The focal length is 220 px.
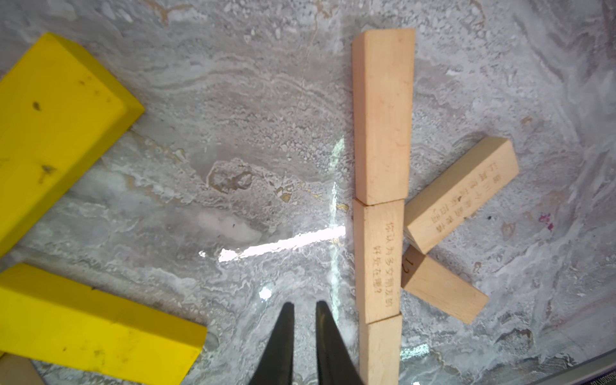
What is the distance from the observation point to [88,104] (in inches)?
2.99

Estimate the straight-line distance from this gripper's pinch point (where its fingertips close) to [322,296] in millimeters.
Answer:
49

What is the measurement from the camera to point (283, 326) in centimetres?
7.8

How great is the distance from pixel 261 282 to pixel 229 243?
3.1cm

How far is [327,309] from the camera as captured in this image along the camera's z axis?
0.087m

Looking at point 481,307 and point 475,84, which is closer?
point 475,84

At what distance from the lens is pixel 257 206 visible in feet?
0.378

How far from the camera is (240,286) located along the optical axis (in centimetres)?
12.6

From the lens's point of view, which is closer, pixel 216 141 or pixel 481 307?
pixel 216 141

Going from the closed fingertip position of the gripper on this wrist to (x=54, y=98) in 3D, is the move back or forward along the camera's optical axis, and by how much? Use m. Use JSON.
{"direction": "back", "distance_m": 0.022}

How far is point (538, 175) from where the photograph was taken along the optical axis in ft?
0.504

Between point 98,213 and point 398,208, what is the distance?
0.147 metres

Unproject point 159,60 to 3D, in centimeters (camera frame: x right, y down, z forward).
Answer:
(-6.1, -5.0, 9.0)

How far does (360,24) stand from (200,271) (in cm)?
14.3

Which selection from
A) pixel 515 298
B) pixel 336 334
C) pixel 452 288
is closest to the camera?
pixel 336 334

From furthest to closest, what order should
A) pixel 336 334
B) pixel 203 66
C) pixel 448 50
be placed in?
1. pixel 448 50
2. pixel 203 66
3. pixel 336 334

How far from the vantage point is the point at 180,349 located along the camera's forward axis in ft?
0.365

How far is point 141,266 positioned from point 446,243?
0.188m

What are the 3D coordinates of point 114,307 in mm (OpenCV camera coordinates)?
(-93, 54, 105)

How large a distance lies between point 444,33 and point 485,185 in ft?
0.271

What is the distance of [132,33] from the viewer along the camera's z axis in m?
0.085

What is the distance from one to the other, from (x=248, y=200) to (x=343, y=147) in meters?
0.057

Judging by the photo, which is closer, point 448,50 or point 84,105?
point 84,105

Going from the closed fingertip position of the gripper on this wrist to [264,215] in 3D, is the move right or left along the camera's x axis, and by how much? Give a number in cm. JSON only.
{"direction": "left", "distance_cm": 2.2}

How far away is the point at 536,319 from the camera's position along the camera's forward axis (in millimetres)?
202

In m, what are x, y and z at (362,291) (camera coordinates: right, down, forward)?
(0.035, 0.059, 0.133)

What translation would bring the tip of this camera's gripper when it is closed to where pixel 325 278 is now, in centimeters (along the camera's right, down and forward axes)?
(1.3, 0.3, 4.2)
